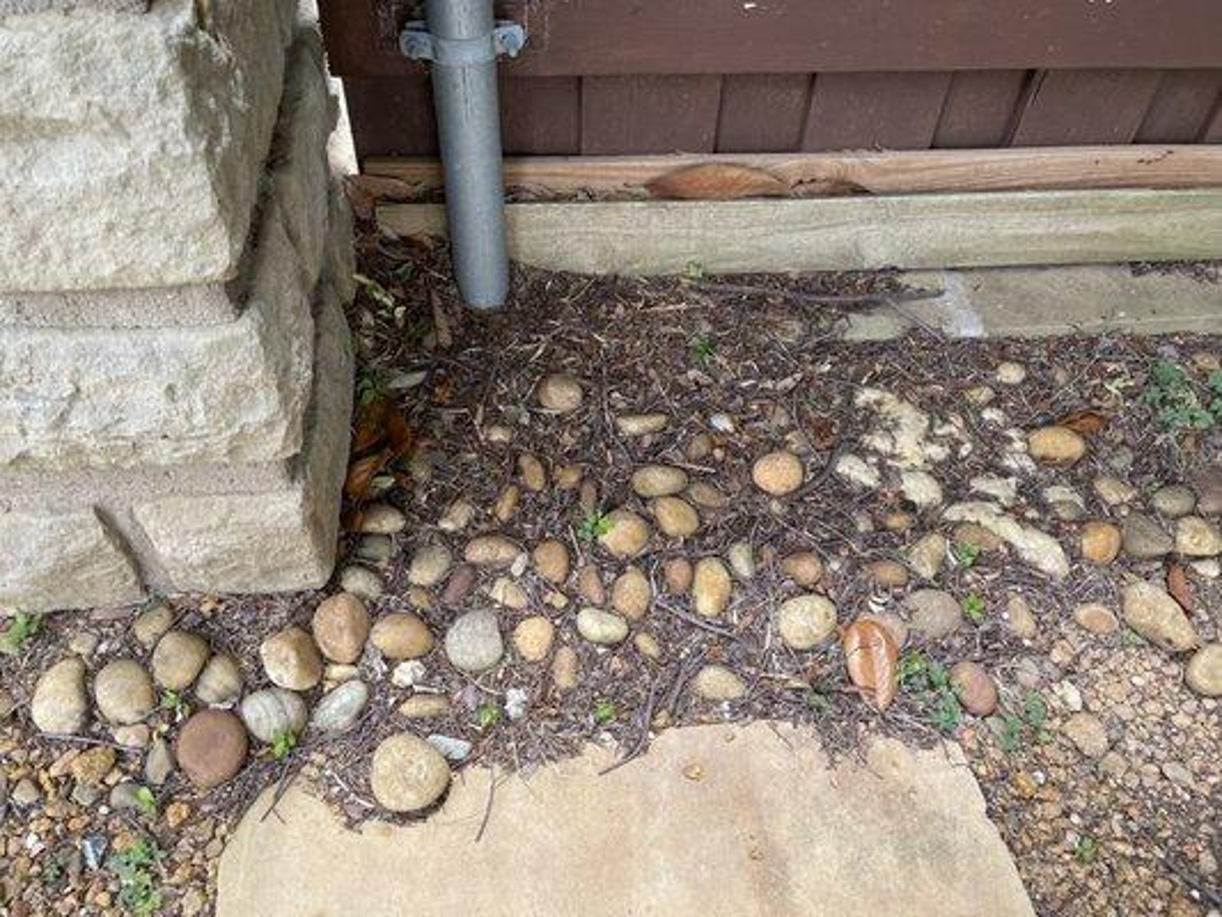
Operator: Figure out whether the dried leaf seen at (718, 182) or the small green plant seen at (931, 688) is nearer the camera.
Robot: the small green plant
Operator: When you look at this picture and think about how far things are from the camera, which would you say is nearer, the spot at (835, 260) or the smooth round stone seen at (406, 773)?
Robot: the smooth round stone seen at (406, 773)
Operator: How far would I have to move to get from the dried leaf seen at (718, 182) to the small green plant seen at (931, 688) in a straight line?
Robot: 0.5 m
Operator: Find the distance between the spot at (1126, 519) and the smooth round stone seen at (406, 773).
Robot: 0.6 m
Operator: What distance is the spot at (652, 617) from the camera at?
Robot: 1.3 m
